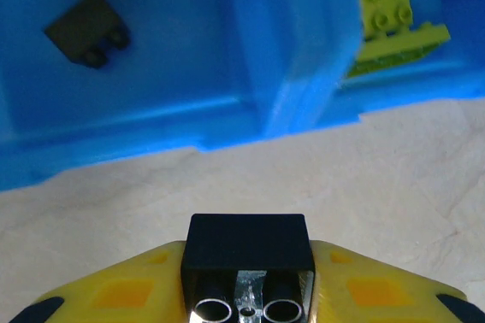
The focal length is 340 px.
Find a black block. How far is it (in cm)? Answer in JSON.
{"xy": [91, 28], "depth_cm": 16.0}
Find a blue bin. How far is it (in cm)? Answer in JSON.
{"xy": [241, 17], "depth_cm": 16.3}
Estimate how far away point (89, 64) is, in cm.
17.2
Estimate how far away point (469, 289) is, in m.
0.268
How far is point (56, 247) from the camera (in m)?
0.199
